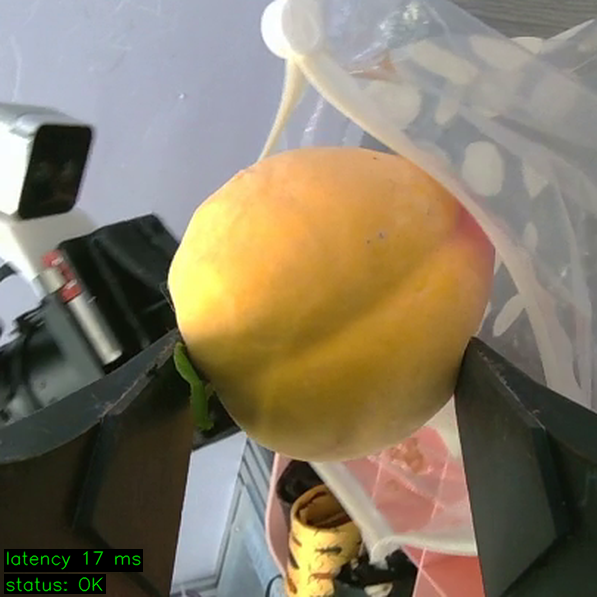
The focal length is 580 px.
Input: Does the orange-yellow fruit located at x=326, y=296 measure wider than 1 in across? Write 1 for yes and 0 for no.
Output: 1
